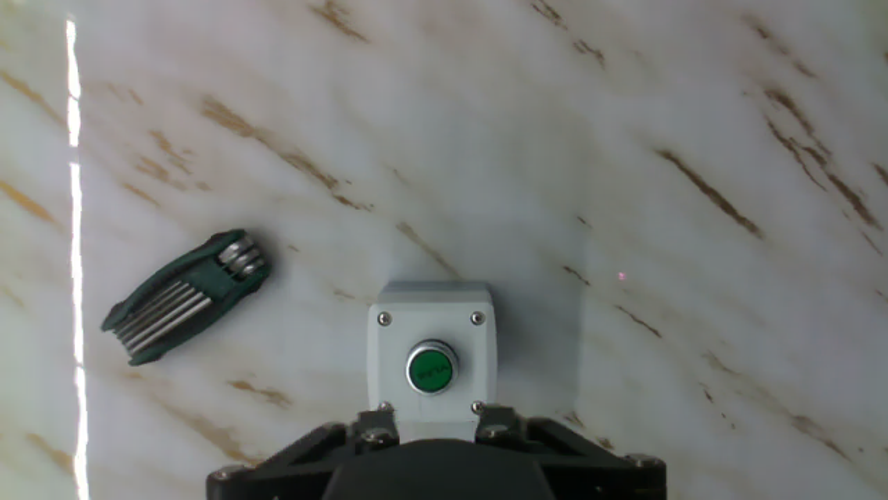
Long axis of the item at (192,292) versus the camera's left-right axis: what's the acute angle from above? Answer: 34 degrees.
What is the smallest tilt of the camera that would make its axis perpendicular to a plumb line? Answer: 83 degrees.
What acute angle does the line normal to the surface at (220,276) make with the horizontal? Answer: 86 degrees.
